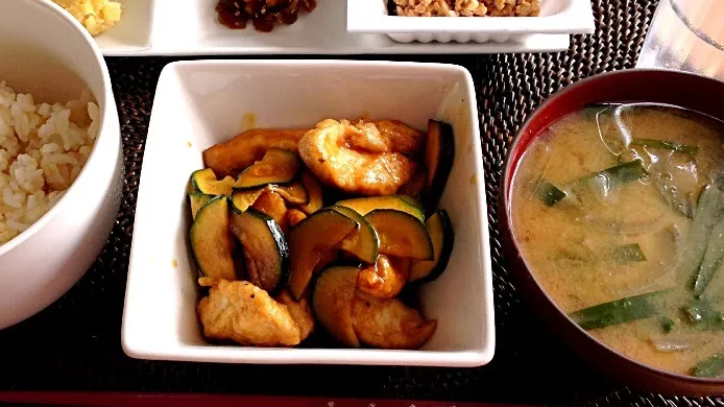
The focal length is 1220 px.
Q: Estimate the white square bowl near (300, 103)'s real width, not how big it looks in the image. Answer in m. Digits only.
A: 0.13
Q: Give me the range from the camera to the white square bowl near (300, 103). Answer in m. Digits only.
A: 0.47
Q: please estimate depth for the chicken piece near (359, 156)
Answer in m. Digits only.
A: 0.45
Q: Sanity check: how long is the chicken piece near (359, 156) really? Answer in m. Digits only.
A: 0.04
